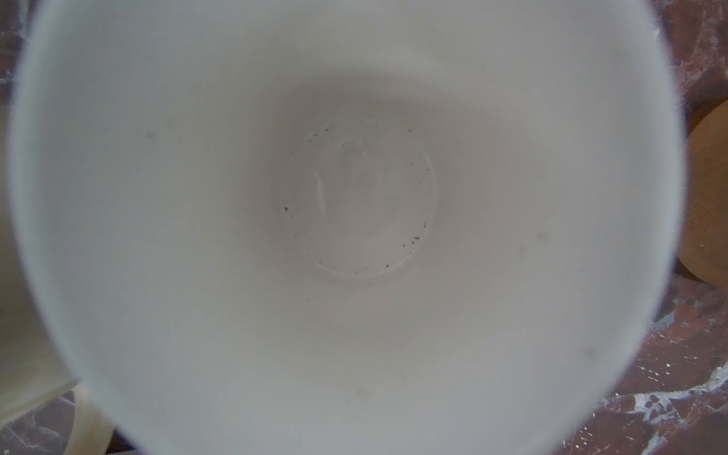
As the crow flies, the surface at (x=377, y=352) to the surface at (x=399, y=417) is 0.6 inches.
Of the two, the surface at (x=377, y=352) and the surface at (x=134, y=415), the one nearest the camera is the surface at (x=134, y=415).
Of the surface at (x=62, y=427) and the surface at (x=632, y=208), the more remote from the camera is the surface at (x=62, y=427).
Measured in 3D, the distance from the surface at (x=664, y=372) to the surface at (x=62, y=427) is 15.5 inches.
